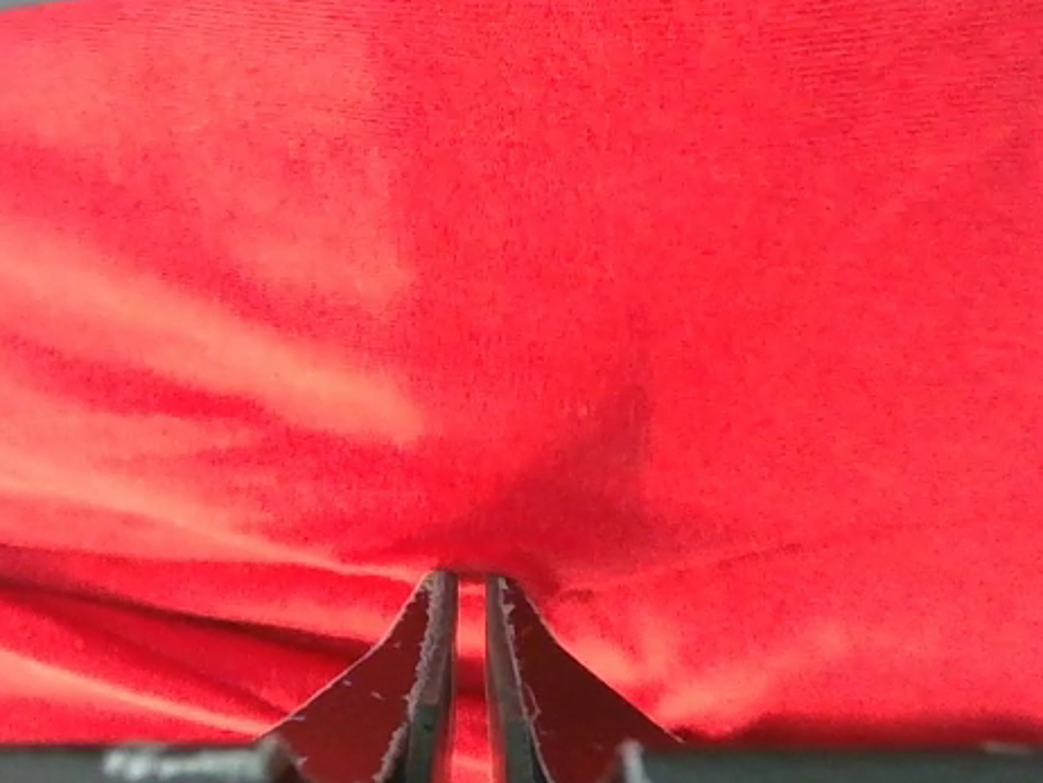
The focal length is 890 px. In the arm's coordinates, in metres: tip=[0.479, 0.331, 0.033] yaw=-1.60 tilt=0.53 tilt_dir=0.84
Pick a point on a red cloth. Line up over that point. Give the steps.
Red cloth: at (719, 285)
Going straight down, the gripper lands at: (490, 566)
Offset right in the image: about 0.031 m
Offset up in the image: about 0.054 m
Image right, in the arm's axes = (cos(yaw), sin(yaw)) = (cos(-1.60), sin(-1.60)) = (-0.029, -1.000)
Image up, in the arm's axes = (-sin(yaw), cos(yaw)) = (1.000, -0.029)
Move = offset right * image right + offset up * image up = 0.031 * (-0.029, -1.000) + 0.054 * (1.000, -0.029) = (0.053, -0.033) m
Target = tip + move = (0.479, 0.331) + (0.053, -0.033) = (0.532, 0.298) m
Length of the move = sqrt(0.053^2 + (-0.033)^2) = 0.062 m
Lined up already (within 0.02 m)? 0.062 >= 0.02, so no
